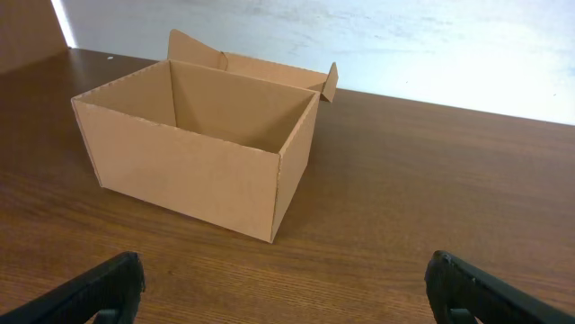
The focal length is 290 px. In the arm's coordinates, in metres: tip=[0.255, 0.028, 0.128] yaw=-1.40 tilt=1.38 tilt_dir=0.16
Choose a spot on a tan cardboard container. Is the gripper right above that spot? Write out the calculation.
Tan cardboard container: pixel (164, 136)
Spot straight below the gripper: below the picture
Offset right in the picture ≈ -0.095 m
Offset up in the picture ≈ 0.145 m
Picture right, in the arm's axes = (cos(yaw), sin(yaw)) = (cos(-1.40), sin(-1.40)) = (0.170, -0.985)
Picture up, in the arm's axes = (-sin(yaw), cos(yaw)) = (0.985, 0.170)
Move = offset right × picture right + offset up × picture up = -0.095 × (0.170, -0.985) + 0.145 × (0.985, 0.170) = (0.127, 0.118) m
New position = tip + move = (0.255, 0.028) + (0.127, 0.118) = (0.382, 0.146) m
Length of the move = √(0.127² + 0.118²) = 0.173 m
Lined up (within 0.02 m)? 0.173 ≥ 0.02, so no
